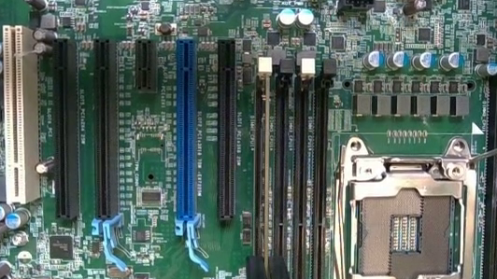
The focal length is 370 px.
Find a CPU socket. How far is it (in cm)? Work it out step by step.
Location: (405, 208)
Edges: (334, 231), (475, 231)
Size in the image = 475 - 334 = 141 px
Actual size ~ 7.8 cm
Distance from the camera = focal length * actual size / size in the image = 370 * 7.8 / 141 = 20.5 cm
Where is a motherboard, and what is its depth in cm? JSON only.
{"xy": [186, 118], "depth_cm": 18.7}
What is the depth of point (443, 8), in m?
0.195
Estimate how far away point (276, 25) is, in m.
0.193
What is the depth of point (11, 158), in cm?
17.8
